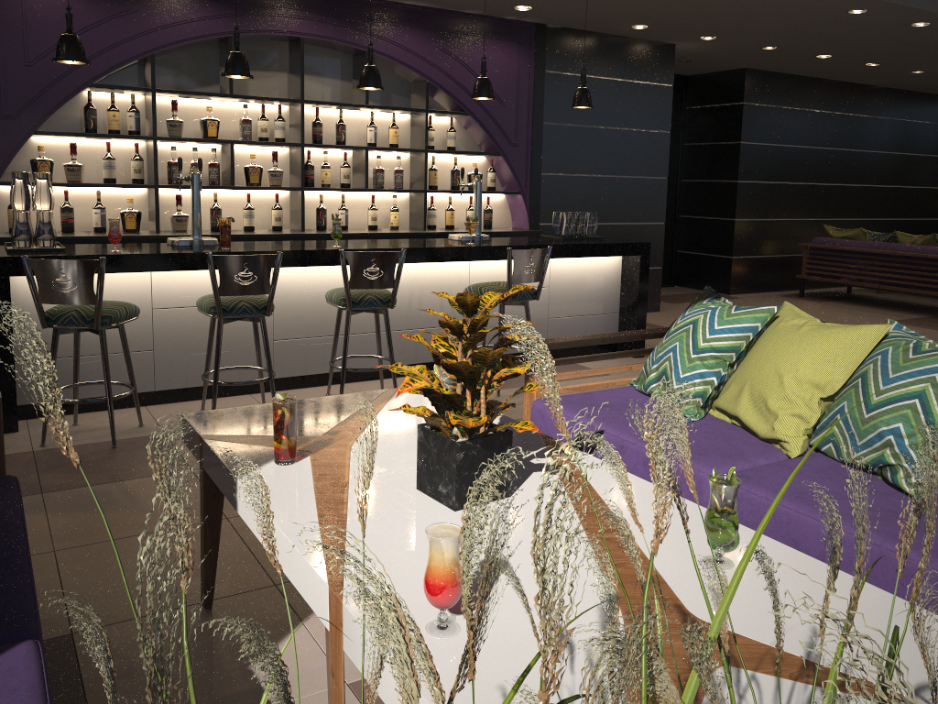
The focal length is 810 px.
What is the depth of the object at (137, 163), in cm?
587.7
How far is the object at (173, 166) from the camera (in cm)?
602.4
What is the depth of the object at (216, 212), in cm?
619.6
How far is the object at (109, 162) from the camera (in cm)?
576.1
